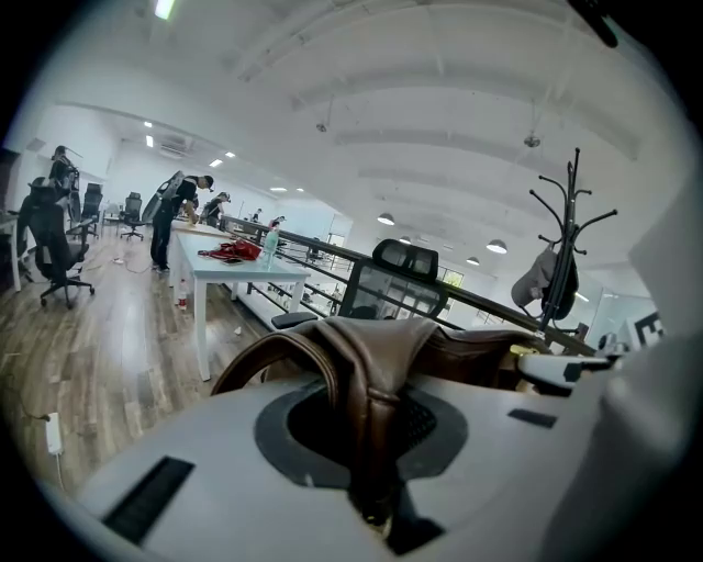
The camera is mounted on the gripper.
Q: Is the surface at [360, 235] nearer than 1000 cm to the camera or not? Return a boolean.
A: True
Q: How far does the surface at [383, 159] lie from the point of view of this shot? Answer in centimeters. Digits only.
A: 339
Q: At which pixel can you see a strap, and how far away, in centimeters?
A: [368, 378], 8 cm
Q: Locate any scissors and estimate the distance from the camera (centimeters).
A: Can't see any scissors
